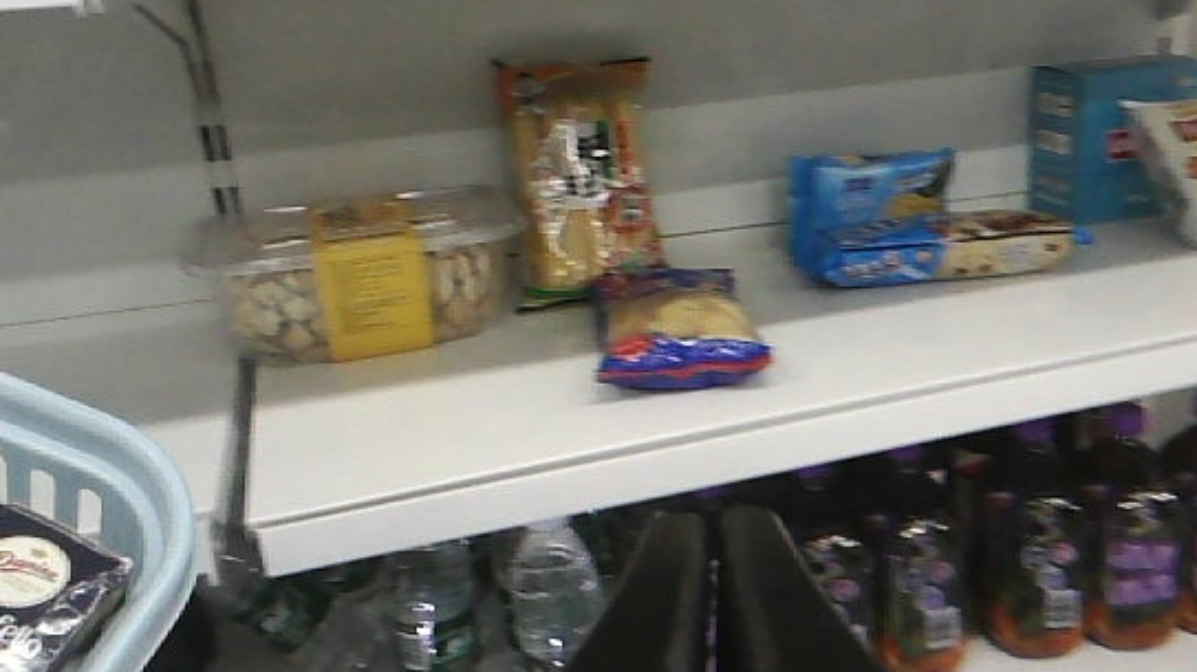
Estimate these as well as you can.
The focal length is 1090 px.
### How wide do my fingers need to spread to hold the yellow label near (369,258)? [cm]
7.2 cm.

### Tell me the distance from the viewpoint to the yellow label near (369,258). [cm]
77.1 cm.

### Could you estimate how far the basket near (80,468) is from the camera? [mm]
361 mm.

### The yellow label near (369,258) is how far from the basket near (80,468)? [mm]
421 mm.

